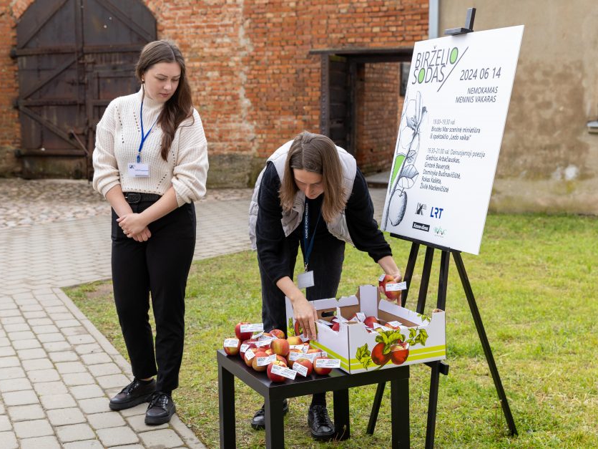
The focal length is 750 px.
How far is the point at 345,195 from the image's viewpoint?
11.4ft

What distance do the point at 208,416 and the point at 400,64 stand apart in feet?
50.1

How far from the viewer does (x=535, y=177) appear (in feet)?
36.0

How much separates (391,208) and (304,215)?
2.12 ft

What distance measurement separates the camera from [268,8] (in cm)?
1318

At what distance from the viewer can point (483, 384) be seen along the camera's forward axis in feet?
15.1

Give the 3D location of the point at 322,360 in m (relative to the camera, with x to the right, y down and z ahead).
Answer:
(0.10, 0.56, 3.08)

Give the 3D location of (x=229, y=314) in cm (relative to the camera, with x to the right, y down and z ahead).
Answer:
(-57, 73, 616)

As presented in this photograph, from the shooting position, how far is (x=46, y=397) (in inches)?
177

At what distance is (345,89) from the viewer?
13779mm

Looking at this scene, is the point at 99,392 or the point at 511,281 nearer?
the point at 99,392

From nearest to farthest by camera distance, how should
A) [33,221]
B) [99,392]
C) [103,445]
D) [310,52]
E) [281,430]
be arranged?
[281,430] → [103,445] → [99,392] → [33,221] → [310,52]

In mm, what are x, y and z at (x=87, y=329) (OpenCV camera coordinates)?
(-1644, 818, 5862)

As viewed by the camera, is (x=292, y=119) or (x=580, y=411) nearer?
(x=580, y=411)

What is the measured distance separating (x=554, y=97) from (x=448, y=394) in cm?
736

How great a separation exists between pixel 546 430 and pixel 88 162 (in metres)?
12.5

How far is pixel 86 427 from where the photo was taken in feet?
13.4

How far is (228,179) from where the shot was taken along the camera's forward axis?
555 inches

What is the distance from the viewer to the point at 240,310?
6249 mm

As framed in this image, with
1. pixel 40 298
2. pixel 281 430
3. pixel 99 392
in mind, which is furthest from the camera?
pixel 40 298

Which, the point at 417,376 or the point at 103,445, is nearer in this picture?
the point at 103,445

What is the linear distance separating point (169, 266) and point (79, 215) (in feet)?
26.3

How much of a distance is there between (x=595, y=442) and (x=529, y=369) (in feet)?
3.46
